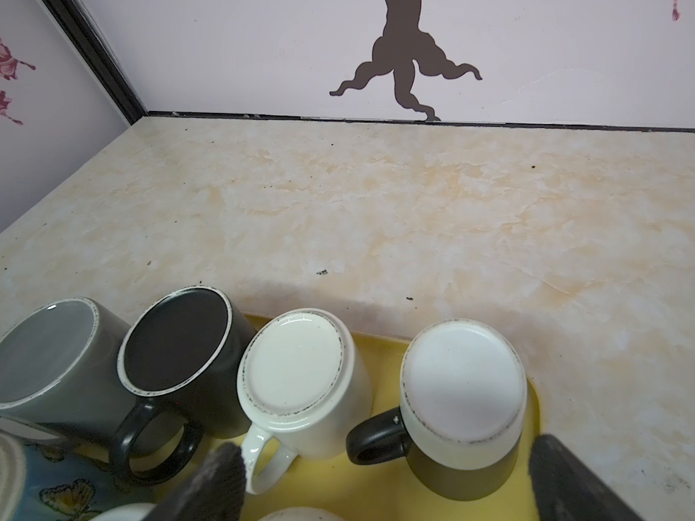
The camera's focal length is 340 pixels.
- How far forward until the jaws are level with the two-tone mug at <463, 389>? Round it. Use a full sentence.
- Along where the gripper points, the separation between its tips and the two-tone mug at <463, 389> is 3 inches.
- The two-tone mug at <463, 389> is to the right of the end effector, true? Reply YES or NO.
- YES
